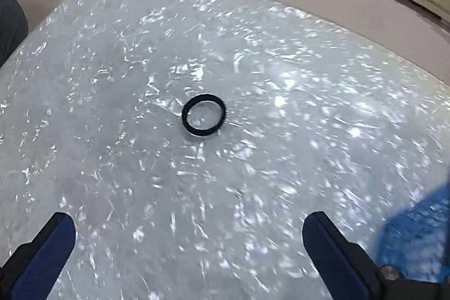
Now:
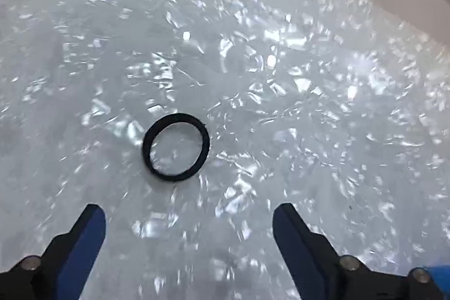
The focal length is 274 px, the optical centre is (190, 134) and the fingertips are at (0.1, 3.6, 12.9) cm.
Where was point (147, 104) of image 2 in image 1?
[185, 89]
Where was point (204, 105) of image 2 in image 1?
[223, 92]
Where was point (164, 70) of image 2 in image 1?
[197, 70]
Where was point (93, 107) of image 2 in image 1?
[147, 89]
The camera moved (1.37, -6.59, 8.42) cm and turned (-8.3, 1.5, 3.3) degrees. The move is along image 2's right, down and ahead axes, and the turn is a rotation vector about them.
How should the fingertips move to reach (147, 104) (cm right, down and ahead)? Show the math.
Same point in image 1: (185, 89)
Lens distortion: small
Without the rotation = (185, 89) rotated by (8.3, -1.5, -3.3) degrees = (174, 47)
Shift in y = 47 - 104 = -57 px
Pixels from centre = 47 - 134 = -87 px
Depth = (focal length * move down - pixels from centre * move ahead) / shift = (274 * (-6.59) - (-87) * 8.42) / (-57) = (-1805.66 - (-732.54)) / (-57) = -1073.12 / (-57) = 18.8 cm
Right of the camera = (x - centre x) * depth / focal length = (147 - 190) * 18.8 / 274 = -3.0 cm
Down from the camera = (y - centre y) * depth / focal length = (104 - 134) * 18.8 / 274 = -2.1 cm
From the fingertips = (right, down, depth) - fingertips = (-3.0, -2.1, 18.8) - (0.1, 3.6, 12.9) = (-3.1, -5.7, 5.9) cm
Between the fingers? no
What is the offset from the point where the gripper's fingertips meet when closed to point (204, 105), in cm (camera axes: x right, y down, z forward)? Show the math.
Same point in image 1: (223, 92)
Lens distortion: small
Without the rotation = (223, 92) rotated by (8.3, -1.5, -3.3) degrees = (213, 49)
Shift in y = 49 - 105 = -56 px
Pixels from centre = 49 - 134 = -85 px
Depth = (focal length * move down - pixels from centre * move ahead) / shift = (274 * (-6.59) - (-85) * 8.42) / (-56) = (-1805.66 - (-715.7)) / (-56) = -1089.96 / (-56) = 19.5 cm
Right of the camera = (x - centre x) * depth / focal length = (204 - 190) * 19.5 / 274 = 1.0 cm
Down from the camera = (y - centre y) * depth / focal length = (105 - 134) * 19.5 / 274 = -2.1 cm
From the fingertips = (right, down, depth) - fingertips = (1.0, -2.1, 19.5) - (0.1, 3.6, 12.9) = (0.9, -5.7, 6.6) cm
Between the fingers? no
